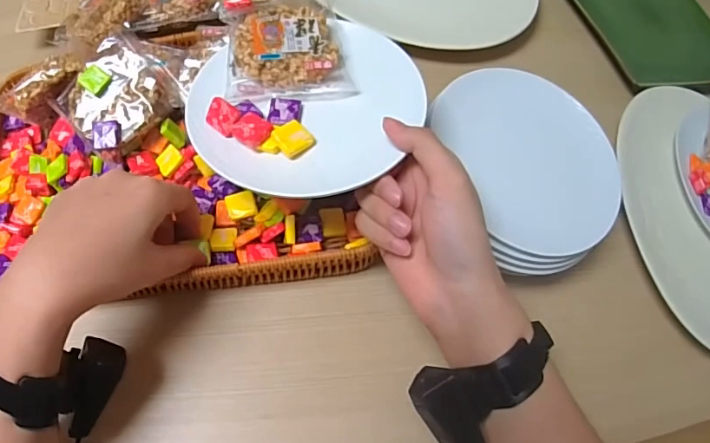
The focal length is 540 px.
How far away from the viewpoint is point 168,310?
412 millimetres

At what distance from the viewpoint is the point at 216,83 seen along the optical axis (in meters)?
0.384

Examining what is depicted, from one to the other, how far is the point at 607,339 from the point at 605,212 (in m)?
0.111

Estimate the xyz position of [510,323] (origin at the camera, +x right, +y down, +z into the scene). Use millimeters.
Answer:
(103, 61, 332)

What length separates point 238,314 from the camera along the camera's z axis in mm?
417

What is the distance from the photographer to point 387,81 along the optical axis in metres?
0.390

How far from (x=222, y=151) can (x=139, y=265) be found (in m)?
0.101

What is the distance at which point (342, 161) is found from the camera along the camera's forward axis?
358 millimetres

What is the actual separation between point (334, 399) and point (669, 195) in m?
0.414

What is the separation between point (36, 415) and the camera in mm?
266

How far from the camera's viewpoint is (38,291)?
259 mm

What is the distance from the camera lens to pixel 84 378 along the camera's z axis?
0.300 metres

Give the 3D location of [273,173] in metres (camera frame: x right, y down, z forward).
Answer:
(-0.054, -0.032, 0.356)

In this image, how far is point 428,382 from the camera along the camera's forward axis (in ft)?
1.081

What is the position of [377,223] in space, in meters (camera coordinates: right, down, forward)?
(0.015, 0.001, 0.354)
